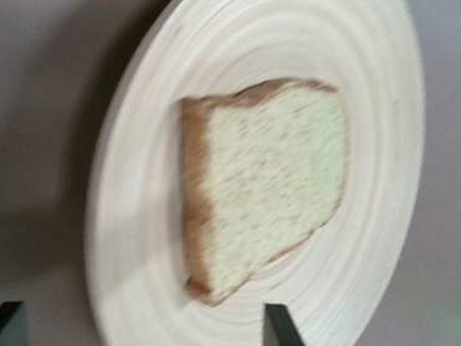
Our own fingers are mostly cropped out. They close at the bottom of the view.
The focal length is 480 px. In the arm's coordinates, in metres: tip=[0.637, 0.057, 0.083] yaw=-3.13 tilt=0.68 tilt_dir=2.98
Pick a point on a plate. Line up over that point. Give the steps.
Plate: pixel (299, 5)
Where the gripper would land: (41, 261)
Offset right in the picture: about 0.158 m
Offset up in the picture: about 0.125 m
Picture right, in the arm's axes = (cos(yaw), sin(yaw)) = (cos(-3.13), sin(-3.13)) = (-1.000, -0.012)
Picture up, in the arm's axes = (-sin(yaw), cos(yaw)) = (0.012, -1.000)
Move = offset right * picture right + offset up * picture up = 0.158 * (-1.000, -0.012) + 0.125 * (0.012, -1.000) = (-0.157, -0.127) m
Target = tip + move = (0.637, 0.057) + (-0.157, -0.127) = (0.480, -0.070) m
Distance to move = sqrt((-0.157)^2 + (-0.127)^2) = 0.202 m
Lined up to begin with (within 0.02 m)? 0.202 >= 0.02, so no
